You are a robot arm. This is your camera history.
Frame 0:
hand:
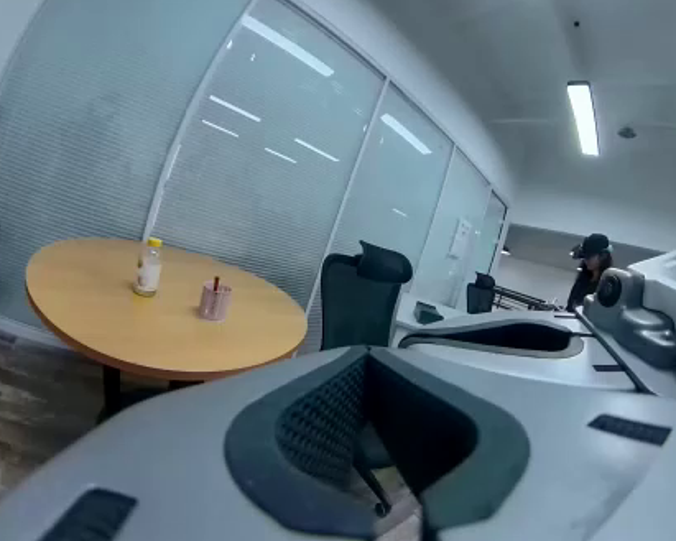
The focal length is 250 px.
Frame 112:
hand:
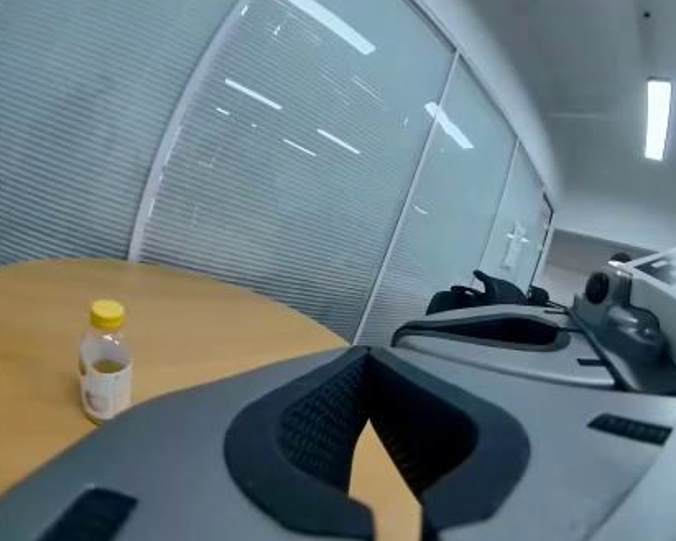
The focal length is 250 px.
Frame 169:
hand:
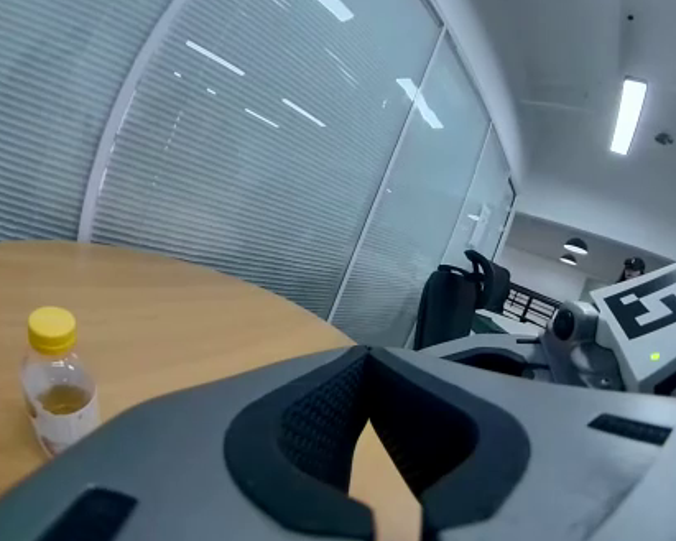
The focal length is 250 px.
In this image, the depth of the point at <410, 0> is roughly 0.75 m.
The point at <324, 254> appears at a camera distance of 1.18 m.
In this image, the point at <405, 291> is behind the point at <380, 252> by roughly 0.40 m.
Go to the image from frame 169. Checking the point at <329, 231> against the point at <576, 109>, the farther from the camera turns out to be the point at <576, 109>.
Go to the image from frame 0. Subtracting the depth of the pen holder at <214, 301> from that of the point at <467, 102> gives 1.36 m.
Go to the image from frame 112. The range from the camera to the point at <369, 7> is 0.73 m.
